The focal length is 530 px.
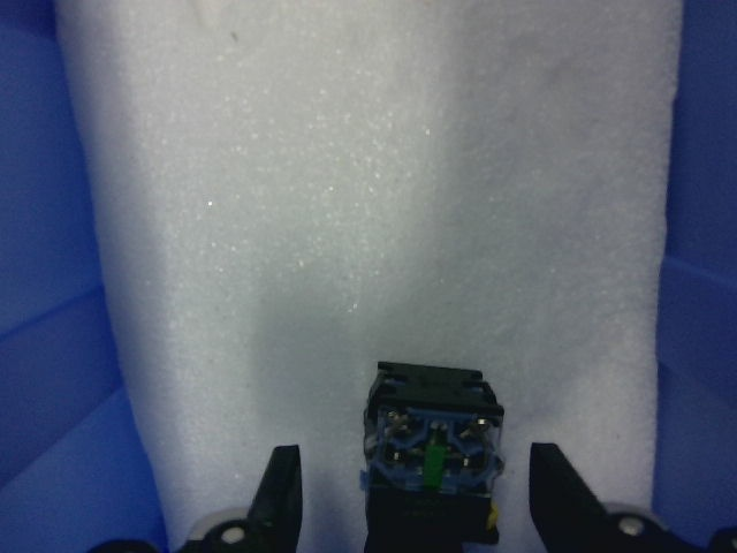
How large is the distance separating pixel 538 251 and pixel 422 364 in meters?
0.049

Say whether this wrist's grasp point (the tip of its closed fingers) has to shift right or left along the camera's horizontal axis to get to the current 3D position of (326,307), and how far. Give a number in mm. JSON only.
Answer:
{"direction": "left", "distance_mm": 26}

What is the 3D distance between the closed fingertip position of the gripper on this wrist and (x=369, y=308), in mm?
50

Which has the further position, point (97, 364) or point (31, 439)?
point (97, 364)

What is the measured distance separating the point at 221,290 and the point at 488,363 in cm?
8.5

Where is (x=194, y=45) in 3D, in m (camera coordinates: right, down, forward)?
(-0.049, -0.064, 0.147)

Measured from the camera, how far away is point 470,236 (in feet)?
0.516

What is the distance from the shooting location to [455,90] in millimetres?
149

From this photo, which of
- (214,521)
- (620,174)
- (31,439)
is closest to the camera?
(31,439)

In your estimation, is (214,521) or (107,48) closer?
(107,48)

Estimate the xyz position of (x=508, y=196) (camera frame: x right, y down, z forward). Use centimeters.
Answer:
(4.0, -2.4, 15.5)

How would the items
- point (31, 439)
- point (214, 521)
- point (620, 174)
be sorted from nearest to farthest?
point (31, 439), point (620, 174), point (214, 521)

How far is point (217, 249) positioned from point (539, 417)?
0.370 ft

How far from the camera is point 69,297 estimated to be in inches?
5.81

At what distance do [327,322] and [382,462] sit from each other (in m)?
0.045

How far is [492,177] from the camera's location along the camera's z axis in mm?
154

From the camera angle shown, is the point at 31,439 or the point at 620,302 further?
the point at 620,302

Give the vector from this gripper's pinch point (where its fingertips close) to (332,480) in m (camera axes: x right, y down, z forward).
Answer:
(-0.025, 0.009, 0.014)

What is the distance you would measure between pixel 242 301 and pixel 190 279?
0.65 inches

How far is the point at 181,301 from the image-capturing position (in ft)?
0.529

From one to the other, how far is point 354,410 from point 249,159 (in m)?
0.083

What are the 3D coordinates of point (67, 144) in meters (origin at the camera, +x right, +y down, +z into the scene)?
(-0.086, -0.038, 0.151)

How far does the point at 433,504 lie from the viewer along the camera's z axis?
0.458 feet

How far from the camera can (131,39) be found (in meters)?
0.146

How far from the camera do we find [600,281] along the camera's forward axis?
0.524 feet

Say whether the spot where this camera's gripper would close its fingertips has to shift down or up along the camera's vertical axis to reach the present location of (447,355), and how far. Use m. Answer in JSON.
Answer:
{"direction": "up", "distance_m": 0.034}

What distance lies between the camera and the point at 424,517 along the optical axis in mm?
140
